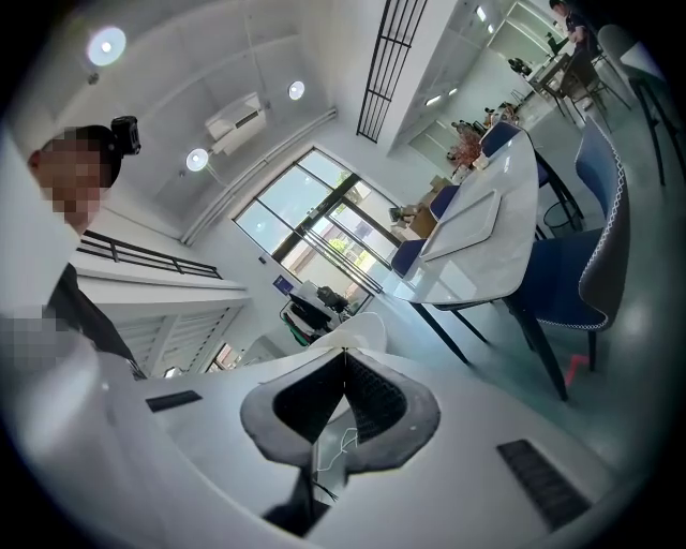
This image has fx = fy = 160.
The spot at pixel [206, 202] appears at a camera distance of 334 centimeters.
The spot at pixel [348, 176] is at a depth of 435 centimeters.
The spot at pixel [444, 334] is at a depth of 78 centimeters.
